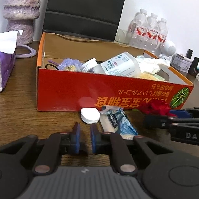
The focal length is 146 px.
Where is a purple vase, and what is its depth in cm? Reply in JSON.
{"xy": [22, 8], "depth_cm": 38.0}
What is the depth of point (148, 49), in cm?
63.1
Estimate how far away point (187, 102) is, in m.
0.354
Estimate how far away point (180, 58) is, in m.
0.673
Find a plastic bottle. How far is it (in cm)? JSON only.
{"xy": [118, 65], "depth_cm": 26.6}
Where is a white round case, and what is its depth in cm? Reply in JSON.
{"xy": [90, 115], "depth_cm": 21.2}
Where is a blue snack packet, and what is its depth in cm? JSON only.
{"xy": [118, 123], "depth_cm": 20.0}
